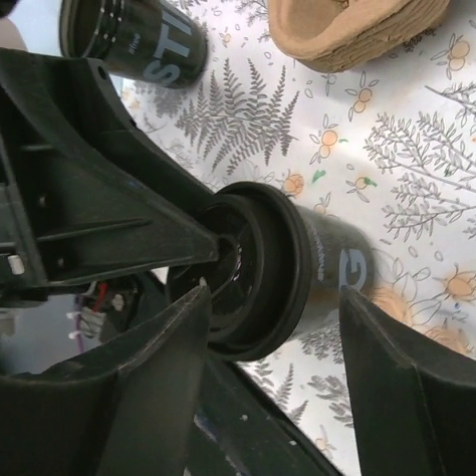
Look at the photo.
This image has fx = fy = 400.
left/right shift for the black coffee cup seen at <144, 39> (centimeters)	left by 10.7
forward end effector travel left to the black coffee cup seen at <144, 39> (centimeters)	24.8
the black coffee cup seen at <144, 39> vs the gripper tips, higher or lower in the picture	higher
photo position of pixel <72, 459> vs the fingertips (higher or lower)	lower
